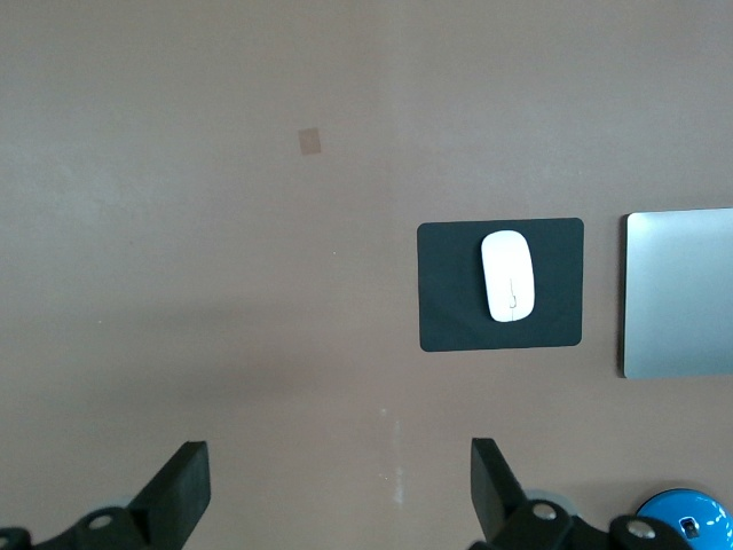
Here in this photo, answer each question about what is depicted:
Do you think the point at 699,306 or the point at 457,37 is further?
the point at 699,306

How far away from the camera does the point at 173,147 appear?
530 millimetres

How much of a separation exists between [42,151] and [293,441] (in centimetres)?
47.1

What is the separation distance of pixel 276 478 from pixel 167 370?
200mm

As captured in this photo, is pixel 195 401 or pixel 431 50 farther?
pixel 195 401

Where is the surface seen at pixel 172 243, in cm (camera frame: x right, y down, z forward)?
(-24.3, -4.5, 54.5)

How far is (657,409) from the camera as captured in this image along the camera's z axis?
58.1cm

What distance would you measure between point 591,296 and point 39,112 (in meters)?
0.71

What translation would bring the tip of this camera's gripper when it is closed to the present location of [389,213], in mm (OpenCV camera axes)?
(35, -143, 380)

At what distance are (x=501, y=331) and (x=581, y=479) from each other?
0.23m

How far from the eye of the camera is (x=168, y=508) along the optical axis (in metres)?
0.12

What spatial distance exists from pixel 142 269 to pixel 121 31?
0.28 metres

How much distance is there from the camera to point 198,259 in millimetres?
547

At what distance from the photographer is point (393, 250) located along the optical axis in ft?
1.80

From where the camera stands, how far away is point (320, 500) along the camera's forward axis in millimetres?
589

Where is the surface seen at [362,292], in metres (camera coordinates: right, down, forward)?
(-0.009, 0.016, 0.556)

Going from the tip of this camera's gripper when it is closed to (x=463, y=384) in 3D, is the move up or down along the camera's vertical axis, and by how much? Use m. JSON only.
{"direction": "down", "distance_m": 0.073}

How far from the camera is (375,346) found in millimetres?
565

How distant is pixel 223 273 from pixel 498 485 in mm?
487

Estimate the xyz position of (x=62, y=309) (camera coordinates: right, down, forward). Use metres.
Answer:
(-0.387, 0.038, 0.553)

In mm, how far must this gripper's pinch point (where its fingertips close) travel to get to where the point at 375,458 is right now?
454

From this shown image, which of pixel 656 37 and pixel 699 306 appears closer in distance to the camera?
pixel 656 37

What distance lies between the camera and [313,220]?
0.54 metres

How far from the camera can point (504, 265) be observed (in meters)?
0.53

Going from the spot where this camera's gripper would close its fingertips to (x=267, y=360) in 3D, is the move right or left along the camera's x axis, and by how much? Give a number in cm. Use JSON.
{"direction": "left", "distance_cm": 12.0}
